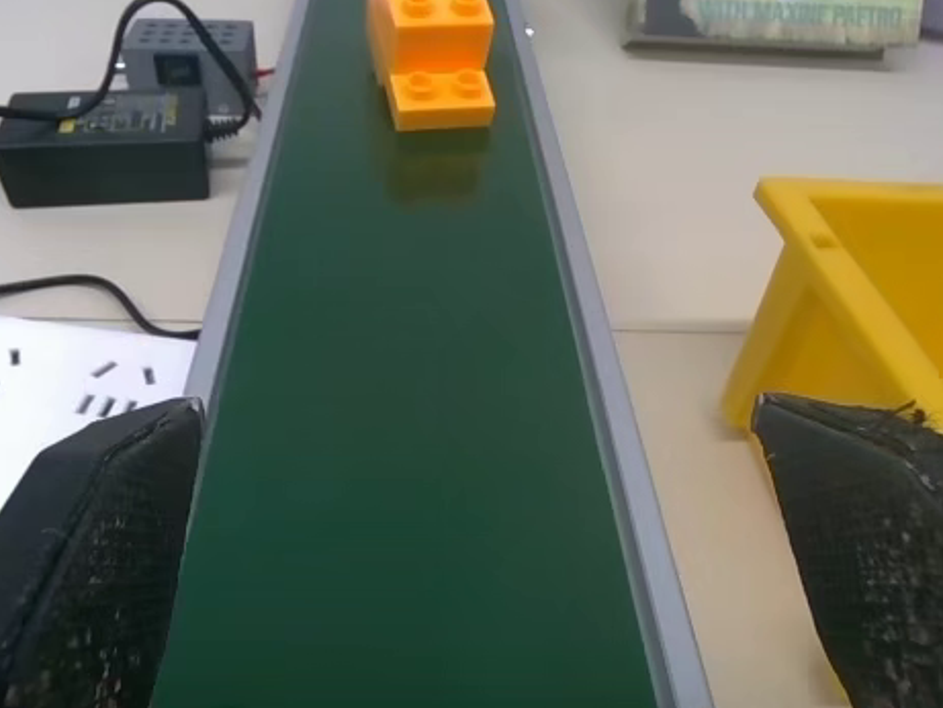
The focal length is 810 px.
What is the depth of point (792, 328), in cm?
22.5
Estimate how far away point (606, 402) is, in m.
0.181
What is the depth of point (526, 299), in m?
0.207
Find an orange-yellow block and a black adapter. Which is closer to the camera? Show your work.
Orange-yellow block: pixel (426, 101), depth: about 26.5 cm
Black adapter: pixel (136, 150), depth: about 34.5 cm
Depths: 26.5 < 34.5
Closer: orange-yellow block
